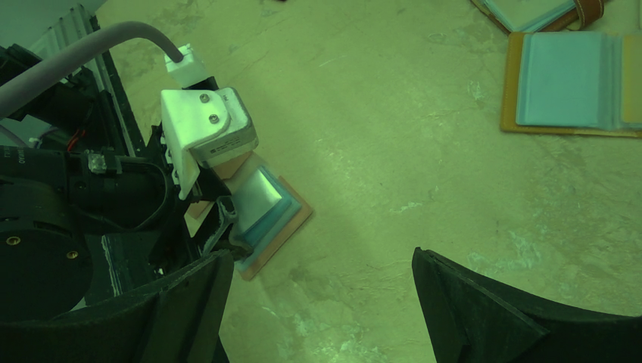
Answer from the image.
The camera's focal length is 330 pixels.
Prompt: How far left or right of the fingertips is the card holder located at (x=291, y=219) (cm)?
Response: Left 3.2 centimetres.

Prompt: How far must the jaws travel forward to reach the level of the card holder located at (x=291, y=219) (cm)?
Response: 14.8 centimetres.

